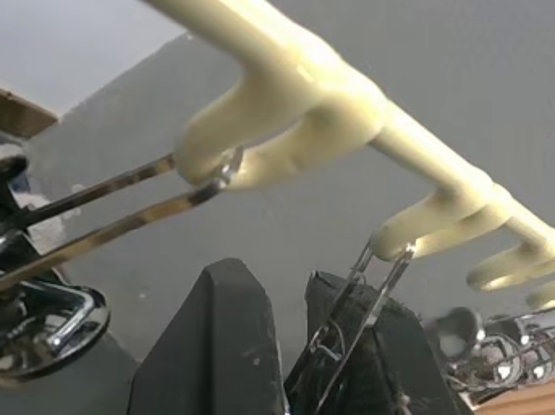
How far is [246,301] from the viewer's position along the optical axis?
80mm

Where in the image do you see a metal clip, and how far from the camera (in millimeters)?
[338,354], 79 millimeters

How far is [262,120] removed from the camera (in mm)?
79

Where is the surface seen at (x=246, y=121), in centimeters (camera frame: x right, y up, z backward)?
(-0.4, 1.1, -8.1)

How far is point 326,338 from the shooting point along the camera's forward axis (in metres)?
0.082

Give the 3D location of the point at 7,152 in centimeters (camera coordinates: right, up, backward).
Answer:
(-4.4, 0.9, -10.2)

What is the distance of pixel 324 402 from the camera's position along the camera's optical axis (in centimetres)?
7.8

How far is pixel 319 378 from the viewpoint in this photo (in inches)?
3.10

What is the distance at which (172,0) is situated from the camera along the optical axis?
69mm

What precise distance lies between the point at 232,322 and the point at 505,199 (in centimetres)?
5.5

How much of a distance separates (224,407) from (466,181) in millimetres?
53

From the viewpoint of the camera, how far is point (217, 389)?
6.6 cm

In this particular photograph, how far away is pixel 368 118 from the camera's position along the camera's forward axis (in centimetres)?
8.0
